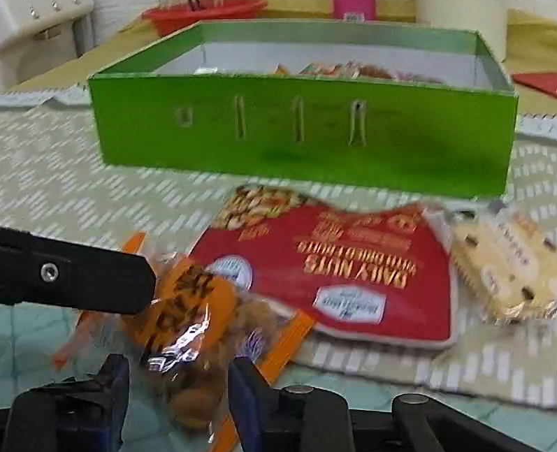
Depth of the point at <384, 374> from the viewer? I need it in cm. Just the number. 19.2
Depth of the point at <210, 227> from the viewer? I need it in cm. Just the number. 27.0
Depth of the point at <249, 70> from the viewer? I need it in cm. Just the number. 50.9
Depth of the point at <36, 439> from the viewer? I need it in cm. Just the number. 6.8
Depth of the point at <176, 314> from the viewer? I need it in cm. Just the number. 15.9
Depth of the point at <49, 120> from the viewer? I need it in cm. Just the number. 47.7
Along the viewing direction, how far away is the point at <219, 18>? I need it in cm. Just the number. 64.8
